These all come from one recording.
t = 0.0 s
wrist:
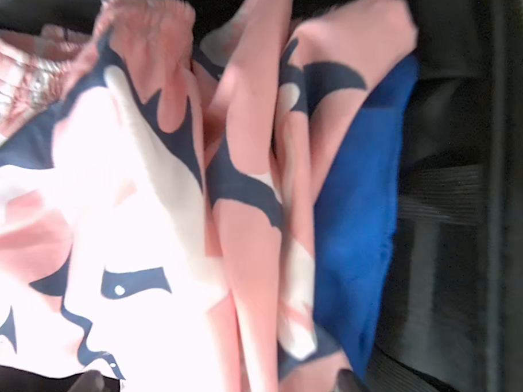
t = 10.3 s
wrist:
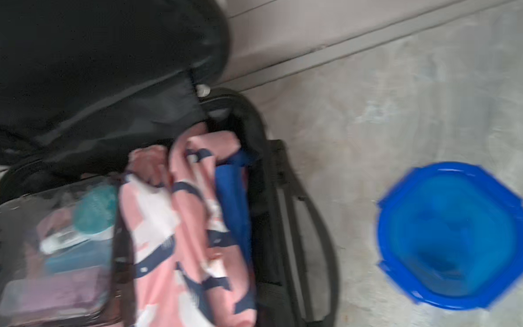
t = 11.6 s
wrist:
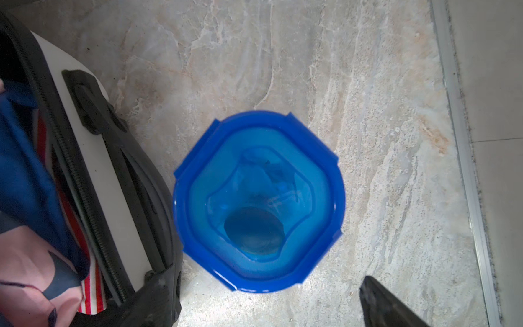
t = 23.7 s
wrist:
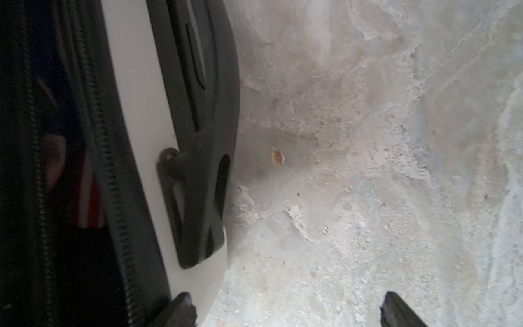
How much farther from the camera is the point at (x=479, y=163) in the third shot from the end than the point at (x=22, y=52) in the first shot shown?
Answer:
113 millimeters
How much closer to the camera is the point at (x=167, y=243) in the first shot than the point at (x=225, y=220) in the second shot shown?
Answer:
153 millimeters
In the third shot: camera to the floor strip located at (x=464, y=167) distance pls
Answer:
Around 263 millimeters
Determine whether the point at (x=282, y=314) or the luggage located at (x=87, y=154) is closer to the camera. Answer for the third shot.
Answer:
The luggage located at (x=87, y=154)
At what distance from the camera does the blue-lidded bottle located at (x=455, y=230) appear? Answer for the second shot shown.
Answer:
Around 189 millimeters
